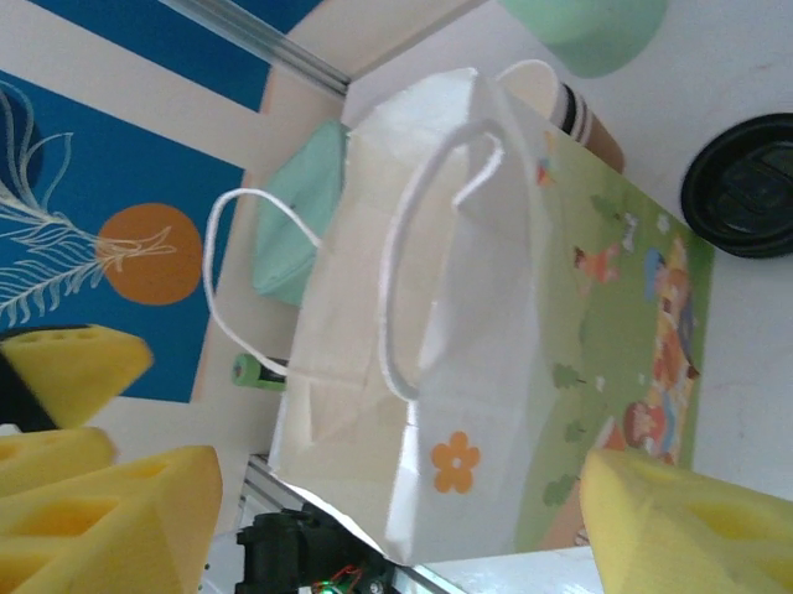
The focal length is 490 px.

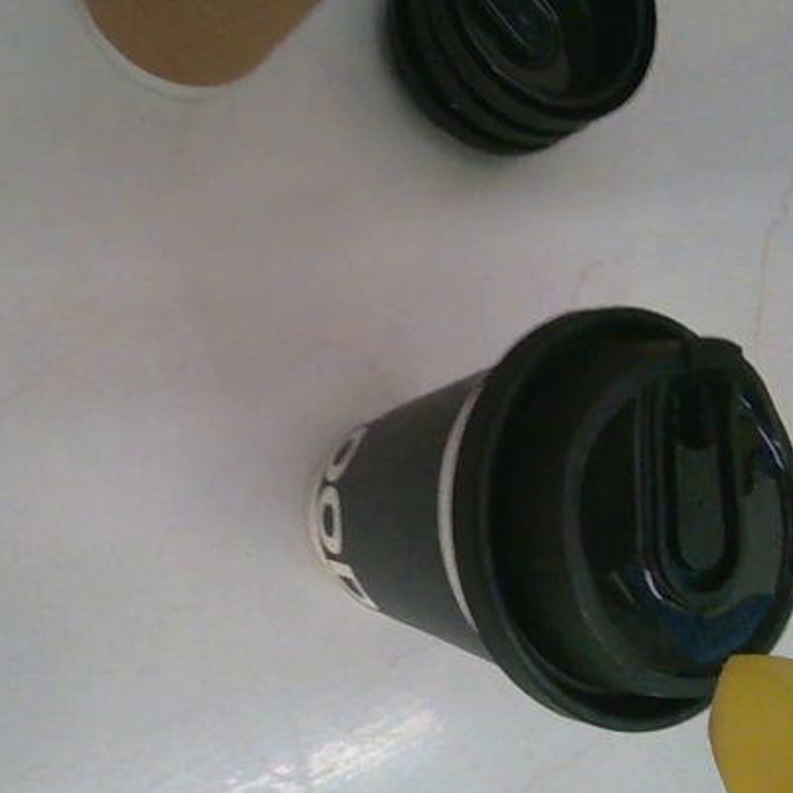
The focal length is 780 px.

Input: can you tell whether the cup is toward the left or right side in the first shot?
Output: right
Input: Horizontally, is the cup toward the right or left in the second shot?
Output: right
